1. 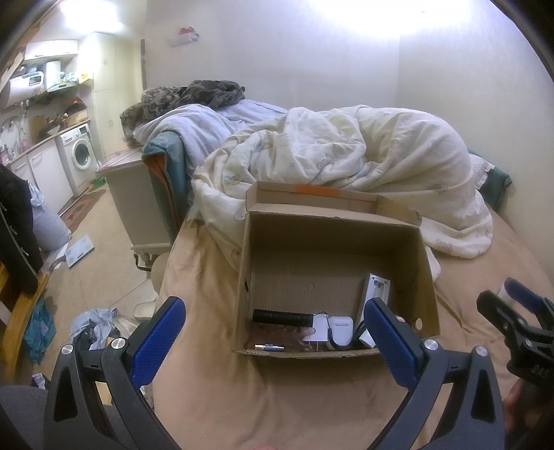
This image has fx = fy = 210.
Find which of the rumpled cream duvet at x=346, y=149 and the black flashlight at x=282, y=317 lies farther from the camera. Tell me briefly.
The rumpled cream duvet is farther.
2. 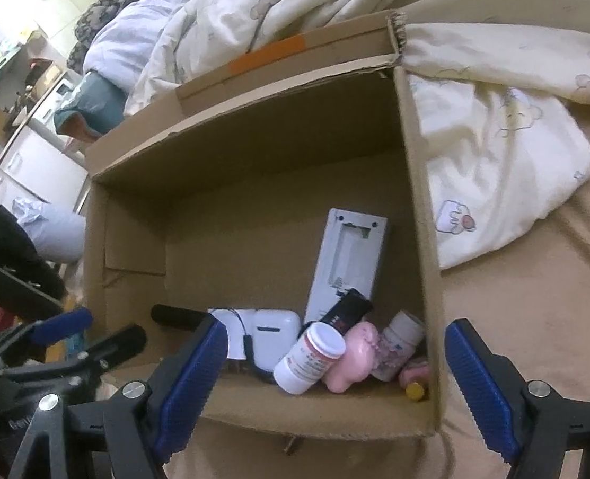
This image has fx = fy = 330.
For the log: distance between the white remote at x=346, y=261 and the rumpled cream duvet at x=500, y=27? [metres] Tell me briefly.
I'd say 0.282 m.
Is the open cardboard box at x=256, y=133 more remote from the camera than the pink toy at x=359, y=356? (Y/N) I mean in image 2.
Y
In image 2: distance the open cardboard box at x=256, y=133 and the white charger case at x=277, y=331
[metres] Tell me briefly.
Around 0.148 m.
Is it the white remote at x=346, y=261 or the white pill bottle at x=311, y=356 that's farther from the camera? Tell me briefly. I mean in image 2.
My answer is the white remote.
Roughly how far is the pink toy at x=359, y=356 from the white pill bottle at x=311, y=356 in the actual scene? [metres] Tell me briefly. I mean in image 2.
My estimate is 0.029 m.
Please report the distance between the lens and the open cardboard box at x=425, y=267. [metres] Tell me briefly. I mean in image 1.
It's 0.275 m away.
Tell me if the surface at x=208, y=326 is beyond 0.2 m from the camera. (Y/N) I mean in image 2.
N
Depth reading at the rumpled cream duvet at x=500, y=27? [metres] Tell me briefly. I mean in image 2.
About 0.228 m.
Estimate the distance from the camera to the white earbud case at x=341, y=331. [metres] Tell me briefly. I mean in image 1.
Depth: 0.294 m.
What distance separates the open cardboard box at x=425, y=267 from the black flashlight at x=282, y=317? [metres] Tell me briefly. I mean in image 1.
roughly 0.237 m
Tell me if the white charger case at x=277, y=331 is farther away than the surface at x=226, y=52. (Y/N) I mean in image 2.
N
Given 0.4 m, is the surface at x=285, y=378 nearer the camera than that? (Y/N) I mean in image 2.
Y
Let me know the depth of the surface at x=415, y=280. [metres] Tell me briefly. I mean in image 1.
Roughly 0.297 m from the viewpoint.
